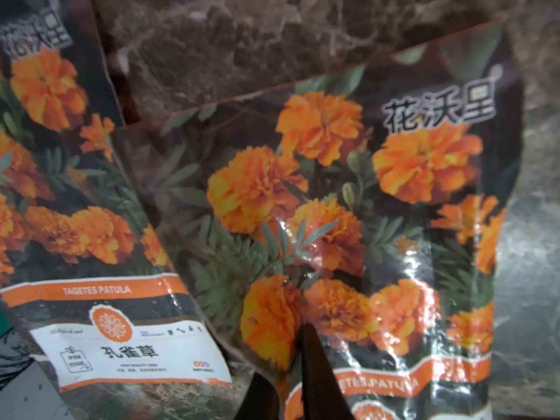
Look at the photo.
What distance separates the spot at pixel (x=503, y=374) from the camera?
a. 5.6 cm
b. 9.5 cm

b

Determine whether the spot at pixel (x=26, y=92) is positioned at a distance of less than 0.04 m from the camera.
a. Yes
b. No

b

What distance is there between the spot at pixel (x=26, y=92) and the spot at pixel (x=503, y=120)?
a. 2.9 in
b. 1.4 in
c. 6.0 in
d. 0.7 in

c

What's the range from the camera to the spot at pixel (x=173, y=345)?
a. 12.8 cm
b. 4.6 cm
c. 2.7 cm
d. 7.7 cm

a

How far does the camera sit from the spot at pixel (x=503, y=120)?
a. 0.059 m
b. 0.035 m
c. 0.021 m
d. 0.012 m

a

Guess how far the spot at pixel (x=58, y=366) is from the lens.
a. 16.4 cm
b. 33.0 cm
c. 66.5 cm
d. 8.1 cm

a

